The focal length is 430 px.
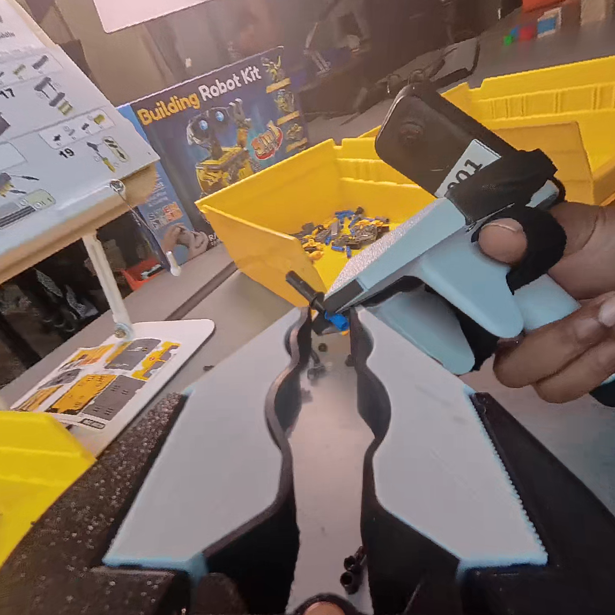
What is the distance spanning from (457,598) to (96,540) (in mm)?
53

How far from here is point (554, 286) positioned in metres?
0.201

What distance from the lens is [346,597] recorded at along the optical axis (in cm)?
19.3

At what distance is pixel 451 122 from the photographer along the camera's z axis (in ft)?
0.810

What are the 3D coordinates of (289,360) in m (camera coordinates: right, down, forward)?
(-0.004, 0.014, 0.106)

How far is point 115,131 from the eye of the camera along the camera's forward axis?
0.448 meters

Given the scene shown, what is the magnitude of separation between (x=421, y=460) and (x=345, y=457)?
20.6 centimetres

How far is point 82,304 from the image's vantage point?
2.555 m

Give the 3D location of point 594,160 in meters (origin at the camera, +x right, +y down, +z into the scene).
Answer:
(0.353, -0.173, 0.530)

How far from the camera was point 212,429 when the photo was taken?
85mm

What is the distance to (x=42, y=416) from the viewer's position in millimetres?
233

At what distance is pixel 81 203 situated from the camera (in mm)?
386

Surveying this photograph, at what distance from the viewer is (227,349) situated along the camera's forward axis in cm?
44.3

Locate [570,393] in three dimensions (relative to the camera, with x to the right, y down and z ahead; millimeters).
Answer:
(122, 42, 189)
